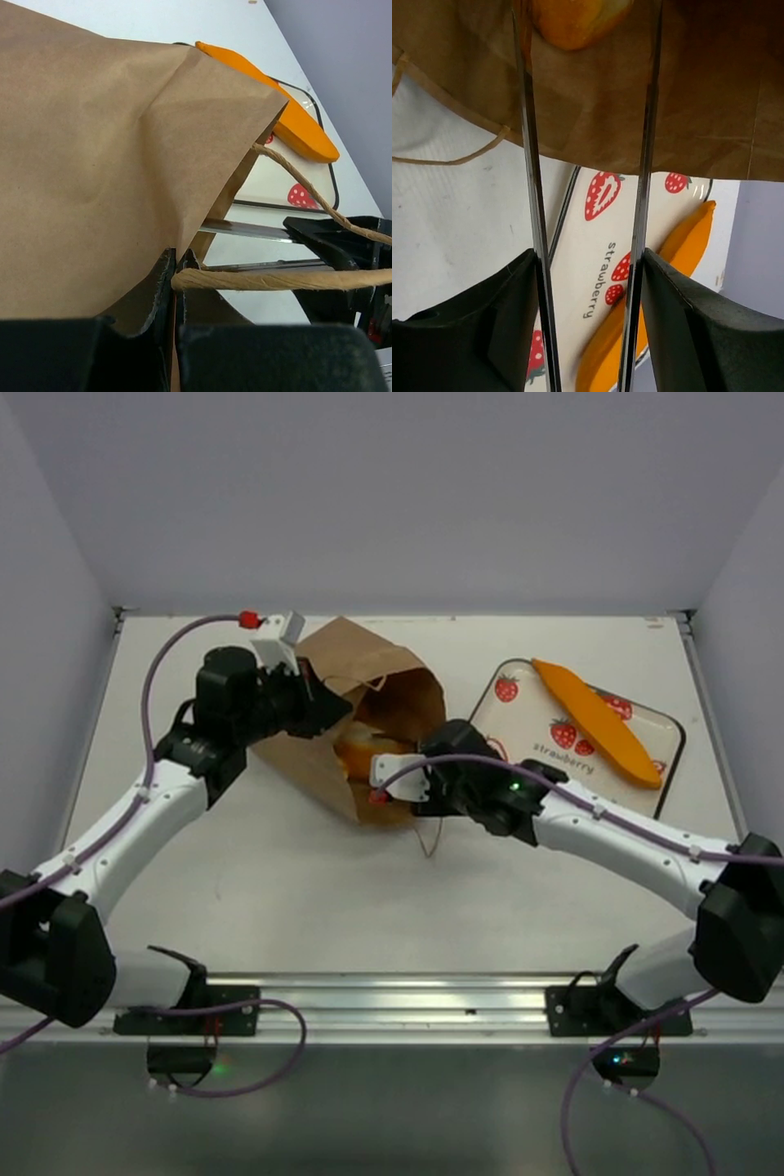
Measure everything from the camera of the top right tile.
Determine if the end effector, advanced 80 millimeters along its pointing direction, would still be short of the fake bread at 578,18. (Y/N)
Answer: Y
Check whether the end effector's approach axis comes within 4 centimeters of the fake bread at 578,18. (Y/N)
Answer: N
